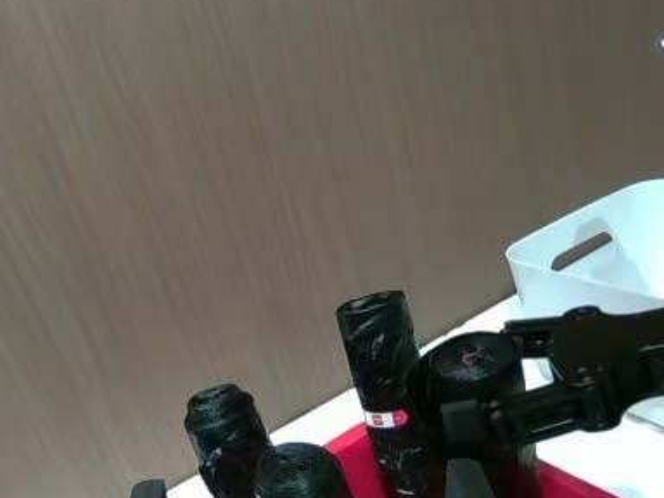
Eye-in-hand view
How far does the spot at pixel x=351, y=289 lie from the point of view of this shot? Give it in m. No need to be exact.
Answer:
0.65 meters.
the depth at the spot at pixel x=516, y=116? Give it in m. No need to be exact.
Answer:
0.72 meters.
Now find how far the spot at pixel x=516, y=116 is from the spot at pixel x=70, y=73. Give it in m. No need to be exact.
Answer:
0.44 meters.
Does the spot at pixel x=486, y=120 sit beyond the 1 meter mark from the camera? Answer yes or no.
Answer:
No.
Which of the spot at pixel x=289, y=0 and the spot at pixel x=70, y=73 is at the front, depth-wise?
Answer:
The spot at pixel x=70, y=73.
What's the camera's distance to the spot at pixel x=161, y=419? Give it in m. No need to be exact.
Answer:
0.57 meters.
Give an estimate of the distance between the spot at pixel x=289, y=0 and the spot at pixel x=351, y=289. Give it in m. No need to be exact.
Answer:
0.26 meters.
